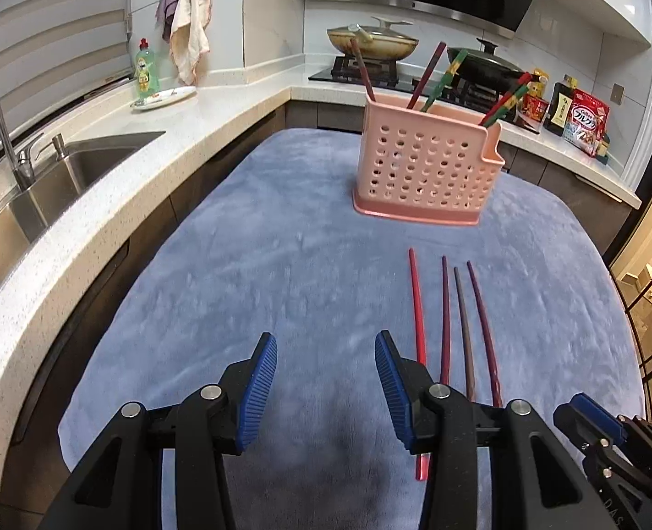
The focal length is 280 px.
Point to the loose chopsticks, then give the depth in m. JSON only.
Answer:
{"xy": [445, 314], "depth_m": 0.256}

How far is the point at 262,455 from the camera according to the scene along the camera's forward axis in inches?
6.51

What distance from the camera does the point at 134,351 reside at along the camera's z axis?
205 mm

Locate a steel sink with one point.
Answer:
[48, 177]

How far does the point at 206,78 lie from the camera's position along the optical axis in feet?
2.175

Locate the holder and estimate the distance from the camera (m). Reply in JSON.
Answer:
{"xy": [424, 173], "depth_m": 0.305}

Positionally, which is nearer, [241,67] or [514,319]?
[514,319]

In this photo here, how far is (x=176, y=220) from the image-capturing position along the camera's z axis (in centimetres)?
39.4

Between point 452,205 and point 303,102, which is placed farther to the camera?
point 303,102

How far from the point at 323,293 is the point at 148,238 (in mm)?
256

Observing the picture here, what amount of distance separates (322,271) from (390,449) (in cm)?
17.9

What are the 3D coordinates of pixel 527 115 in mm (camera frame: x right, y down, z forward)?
(854, -630, 840)

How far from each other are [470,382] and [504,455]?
18.0 centimetres

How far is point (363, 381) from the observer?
21.1 centimetres

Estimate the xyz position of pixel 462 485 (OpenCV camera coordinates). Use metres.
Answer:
(0.029, 0.047, 0.041)

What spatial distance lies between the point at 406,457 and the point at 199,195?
463 millimetres

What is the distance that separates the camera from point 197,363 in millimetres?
208

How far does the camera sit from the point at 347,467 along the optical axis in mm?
164

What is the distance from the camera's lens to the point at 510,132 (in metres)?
0.593

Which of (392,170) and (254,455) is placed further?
(392,170)
